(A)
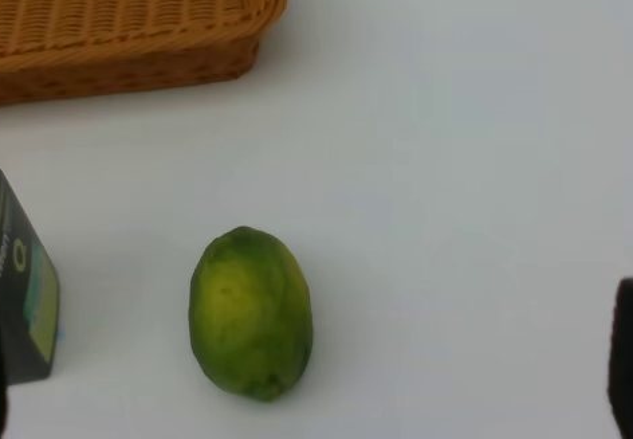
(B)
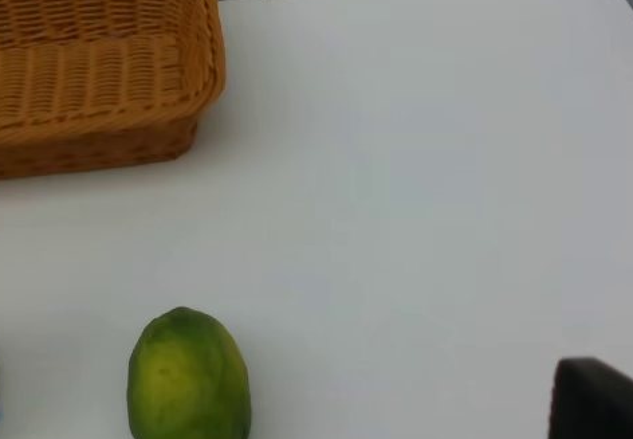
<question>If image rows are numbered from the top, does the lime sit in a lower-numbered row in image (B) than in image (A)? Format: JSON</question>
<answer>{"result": "no"}</answer>
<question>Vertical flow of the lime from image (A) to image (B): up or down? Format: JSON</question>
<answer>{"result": "down"}</answer>
